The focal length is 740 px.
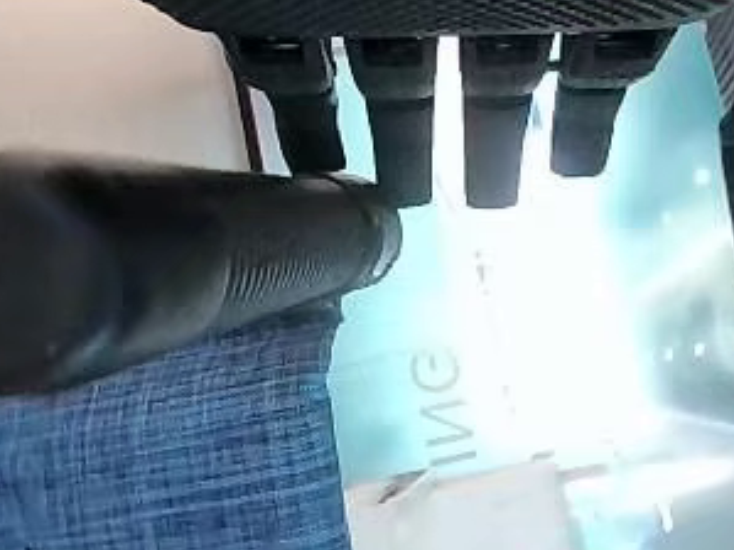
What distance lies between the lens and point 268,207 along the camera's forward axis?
85 mm

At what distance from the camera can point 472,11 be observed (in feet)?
0.228

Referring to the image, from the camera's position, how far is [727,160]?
0.070m

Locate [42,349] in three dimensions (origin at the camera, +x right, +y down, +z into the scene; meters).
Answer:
(-0.021, 0.005, 0.053)

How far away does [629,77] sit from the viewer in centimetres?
9.7

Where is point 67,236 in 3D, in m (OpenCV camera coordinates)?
(-0.020, -0.002, 0.054)

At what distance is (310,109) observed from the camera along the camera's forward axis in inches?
5.19

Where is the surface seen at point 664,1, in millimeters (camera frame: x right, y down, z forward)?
(26, -24, 62)

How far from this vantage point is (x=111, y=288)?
54mm

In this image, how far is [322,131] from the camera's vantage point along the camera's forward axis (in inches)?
5.25

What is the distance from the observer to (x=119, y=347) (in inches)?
2.19

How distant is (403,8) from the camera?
0.070 m
